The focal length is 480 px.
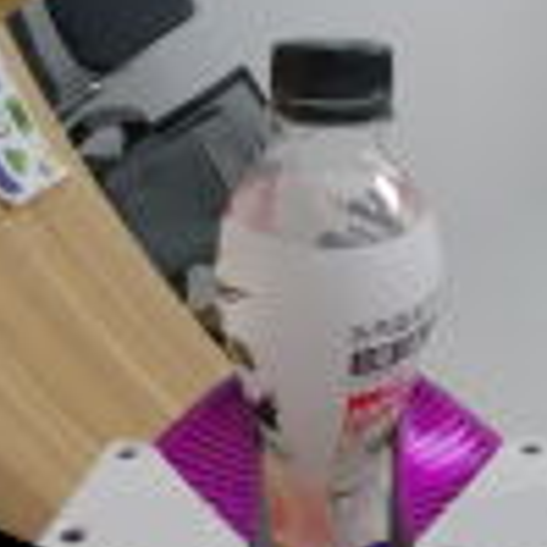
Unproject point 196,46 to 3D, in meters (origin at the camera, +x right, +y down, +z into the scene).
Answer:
(-0.274, -0.741, 1.475)

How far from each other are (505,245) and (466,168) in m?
0.334

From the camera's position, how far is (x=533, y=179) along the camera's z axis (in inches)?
67.63

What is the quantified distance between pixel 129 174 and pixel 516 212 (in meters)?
1.497

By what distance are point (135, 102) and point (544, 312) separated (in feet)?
5.028

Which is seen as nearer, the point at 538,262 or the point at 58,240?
the point at 58,240

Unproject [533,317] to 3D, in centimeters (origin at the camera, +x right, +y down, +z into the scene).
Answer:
(80.7, 16.8, 137.2)

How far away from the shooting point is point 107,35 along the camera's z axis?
3.856ft

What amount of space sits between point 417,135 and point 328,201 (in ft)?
5.533

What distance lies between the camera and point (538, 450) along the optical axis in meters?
0.097

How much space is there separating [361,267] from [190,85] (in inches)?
63.19

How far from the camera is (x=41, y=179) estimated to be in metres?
0.464

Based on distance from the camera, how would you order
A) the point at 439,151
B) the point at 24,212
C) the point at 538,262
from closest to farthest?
the point at 24,212, the point at 538,262, the point at 439,151

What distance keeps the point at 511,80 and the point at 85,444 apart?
176.3 centimetres

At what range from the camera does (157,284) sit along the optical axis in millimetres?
625

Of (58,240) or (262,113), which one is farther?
(262,113)

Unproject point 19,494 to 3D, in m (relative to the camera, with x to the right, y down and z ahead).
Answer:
(-0.185, 0.167, 0.282)

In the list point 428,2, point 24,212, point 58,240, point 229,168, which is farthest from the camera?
point 428,2

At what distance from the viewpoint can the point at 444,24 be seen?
1.434 m

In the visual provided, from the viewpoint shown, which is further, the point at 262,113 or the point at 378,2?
the point at 378,2

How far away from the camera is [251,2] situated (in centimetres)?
140.4

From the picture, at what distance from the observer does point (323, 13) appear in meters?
1.423

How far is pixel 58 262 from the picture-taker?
45.4cm
